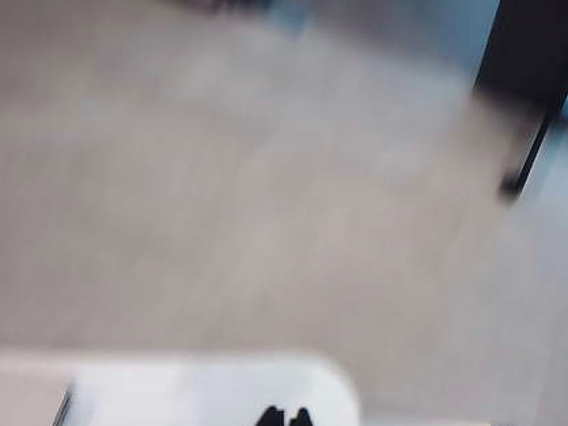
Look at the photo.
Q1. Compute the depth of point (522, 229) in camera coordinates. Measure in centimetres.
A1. 162.4 centimetres

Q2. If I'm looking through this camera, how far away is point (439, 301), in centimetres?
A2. 142.1 centimetres

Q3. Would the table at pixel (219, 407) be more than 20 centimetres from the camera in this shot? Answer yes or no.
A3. yes

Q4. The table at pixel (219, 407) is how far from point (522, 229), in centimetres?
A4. 136.9 centimetres

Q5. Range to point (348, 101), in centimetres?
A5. 204.8 centimetres

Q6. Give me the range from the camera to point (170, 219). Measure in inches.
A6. 62.1 inches

